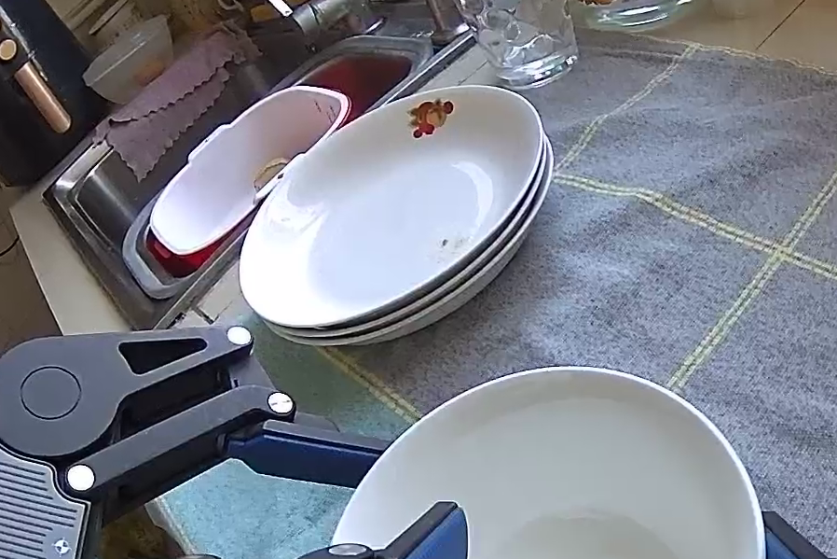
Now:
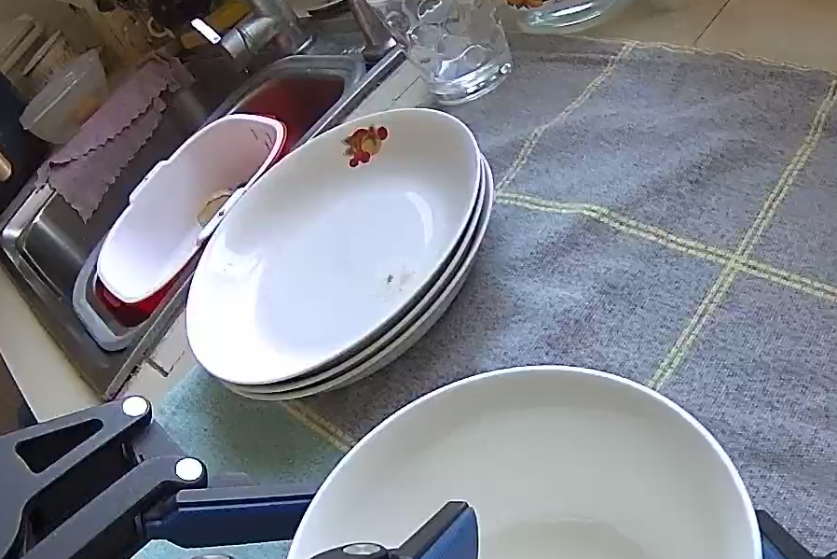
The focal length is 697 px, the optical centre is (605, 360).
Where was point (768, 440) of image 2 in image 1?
[800, 419]
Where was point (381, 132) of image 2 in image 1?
[447, 106]
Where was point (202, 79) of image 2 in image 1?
[268, 53]
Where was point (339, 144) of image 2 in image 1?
[405, 114]
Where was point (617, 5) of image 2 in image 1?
[683, 9]
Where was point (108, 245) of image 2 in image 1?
[163, 201]
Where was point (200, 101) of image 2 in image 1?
[263, 75]
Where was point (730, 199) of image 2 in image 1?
[780, 194]
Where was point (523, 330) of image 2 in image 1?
[570, 300]
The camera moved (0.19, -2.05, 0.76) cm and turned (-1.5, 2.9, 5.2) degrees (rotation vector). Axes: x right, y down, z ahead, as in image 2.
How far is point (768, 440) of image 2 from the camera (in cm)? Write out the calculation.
In image 1: (800, 419)
Lens distortion: small
With the camera's turn undone = (800, 419) rotated by (1.5, -2.9, -5.2) degrees = (766, 384)
Shift in y = 384 - 440 = -56 px
Pixels from centre = 384 - 360 = 24 px
Depth = (focal length × move down - pixels from centre × move ahead) / shift = (697 × (-2.05) - 24 × 0.76) / (-56) = (-1428.85 - 18.24) / (-56) = -1447.09 / (-56) = 25.8 cm
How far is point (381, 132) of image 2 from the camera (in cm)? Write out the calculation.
In image 1: (447, 106)
Lens distortion: too large to triangulate
Estimated depth ≈ 37.7 cm
